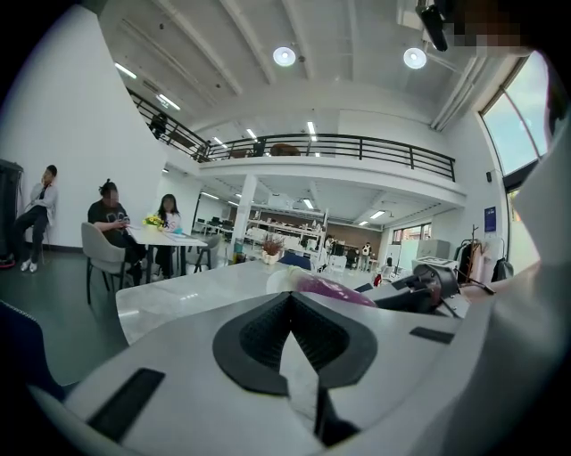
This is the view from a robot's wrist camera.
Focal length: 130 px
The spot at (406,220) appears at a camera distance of 4.38 m.
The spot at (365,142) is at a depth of 2.87 m.
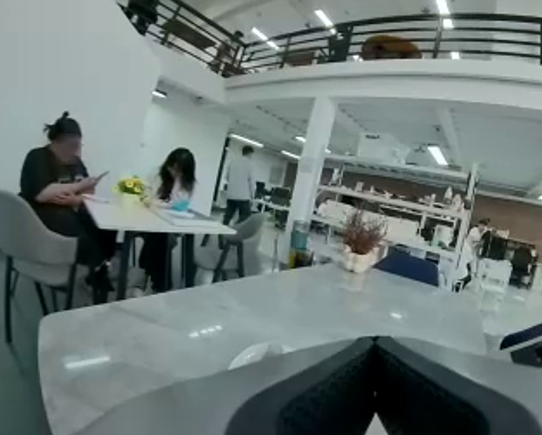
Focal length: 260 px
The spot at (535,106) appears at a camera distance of 1.54 m.
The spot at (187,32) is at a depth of 4.41 m.
